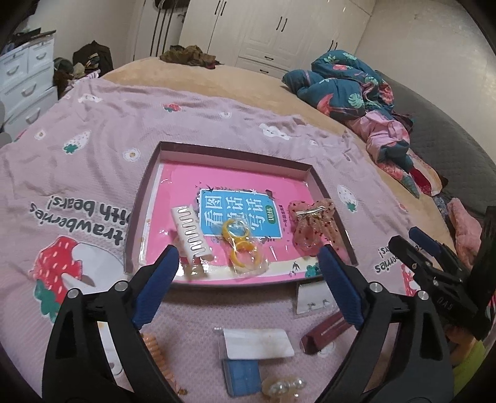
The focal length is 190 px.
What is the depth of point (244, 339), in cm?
14.6
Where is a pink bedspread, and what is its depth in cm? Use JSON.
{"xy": [107, 129], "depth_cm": 30.6}
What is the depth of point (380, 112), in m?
0.793
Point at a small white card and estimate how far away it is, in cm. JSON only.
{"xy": [243, 343], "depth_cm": 14.1}
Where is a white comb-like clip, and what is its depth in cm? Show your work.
Pixel: (192, 237)
Endpoints: (179, 239), (201, 230)
Apparent size = √((201 - 179)² + (239 - 230)²) = 24 px
True size ≈ 2.6 cm
Distance from the camera = focal length × true size / apparent size = 190 × 2.6 / 24 = 20.6 cm
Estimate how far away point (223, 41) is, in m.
1.786
